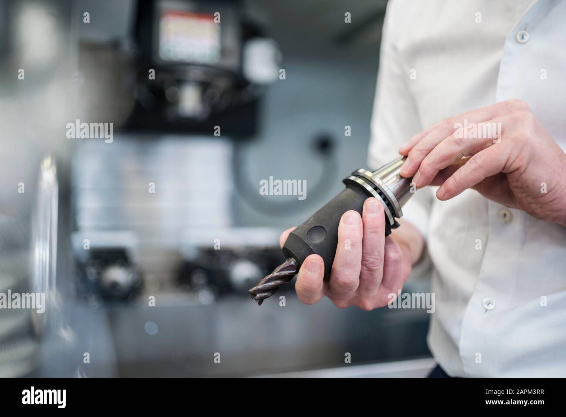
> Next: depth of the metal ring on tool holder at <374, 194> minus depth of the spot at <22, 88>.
-206 millimetres
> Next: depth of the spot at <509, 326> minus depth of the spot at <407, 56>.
-135 millimetres
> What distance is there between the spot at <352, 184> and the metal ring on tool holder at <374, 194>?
26 millimetres
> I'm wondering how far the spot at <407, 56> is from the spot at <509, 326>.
352 millimetres
